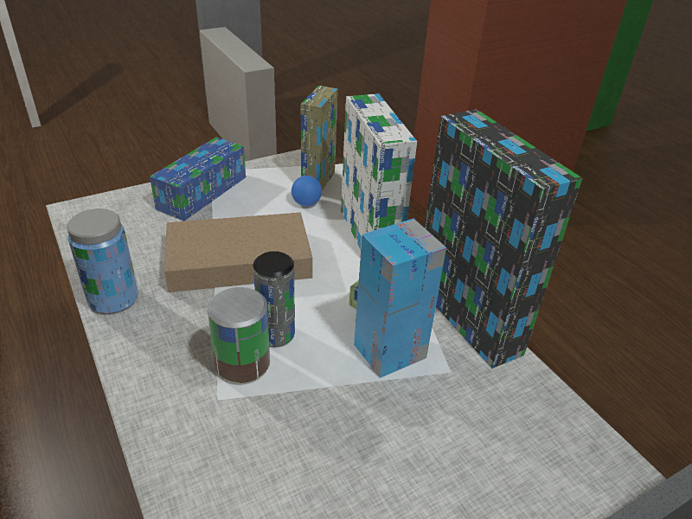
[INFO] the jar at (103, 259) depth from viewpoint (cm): 82.2
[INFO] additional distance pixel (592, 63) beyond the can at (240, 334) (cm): 130.7
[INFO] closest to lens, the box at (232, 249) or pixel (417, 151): box at (232, 249)
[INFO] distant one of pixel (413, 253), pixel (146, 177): pixel (146, 177)
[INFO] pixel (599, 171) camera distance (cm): 253.1
